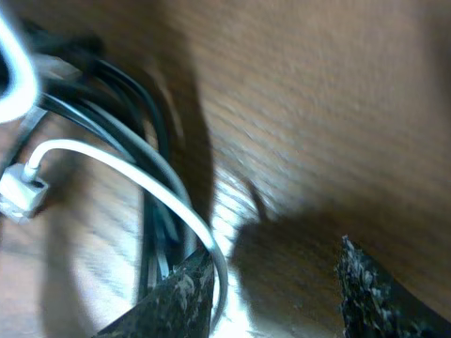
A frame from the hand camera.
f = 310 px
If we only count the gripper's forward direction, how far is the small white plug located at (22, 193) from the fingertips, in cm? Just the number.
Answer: 3.5
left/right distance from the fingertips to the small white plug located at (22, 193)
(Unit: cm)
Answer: 10.1 left
